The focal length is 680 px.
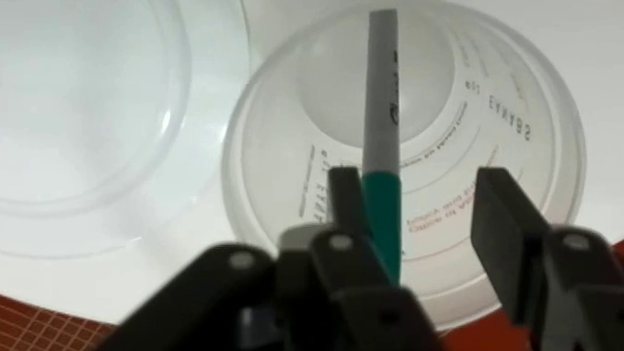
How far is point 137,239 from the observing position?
0.309m

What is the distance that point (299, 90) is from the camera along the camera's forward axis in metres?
0.247

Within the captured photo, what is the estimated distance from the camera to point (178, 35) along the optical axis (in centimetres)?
27.4

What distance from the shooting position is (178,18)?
27.2cm

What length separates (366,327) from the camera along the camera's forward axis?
0.316 feet

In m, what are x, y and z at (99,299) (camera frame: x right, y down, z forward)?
(-0.100, 0.058, 0.318)

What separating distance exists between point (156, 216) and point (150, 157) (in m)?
0.029

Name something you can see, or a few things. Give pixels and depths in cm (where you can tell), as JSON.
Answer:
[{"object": "cup", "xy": [448, 148], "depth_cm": 23.9}, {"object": "pen", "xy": [380, 98]}]

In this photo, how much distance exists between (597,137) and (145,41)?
197 mm

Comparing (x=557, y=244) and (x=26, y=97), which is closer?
(x=557, y=244)

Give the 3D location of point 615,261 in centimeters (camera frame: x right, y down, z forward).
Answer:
(5.4, 1.5, 12.4)

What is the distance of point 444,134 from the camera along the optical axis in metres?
0.241

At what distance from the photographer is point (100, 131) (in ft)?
0.947

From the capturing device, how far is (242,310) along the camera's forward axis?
4.44 inches

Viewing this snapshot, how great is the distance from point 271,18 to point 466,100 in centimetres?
8.8

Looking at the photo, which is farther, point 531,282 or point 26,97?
point 26,97

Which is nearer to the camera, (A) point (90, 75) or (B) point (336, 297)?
(B) point (336, 297)

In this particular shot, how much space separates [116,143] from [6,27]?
0.065 m
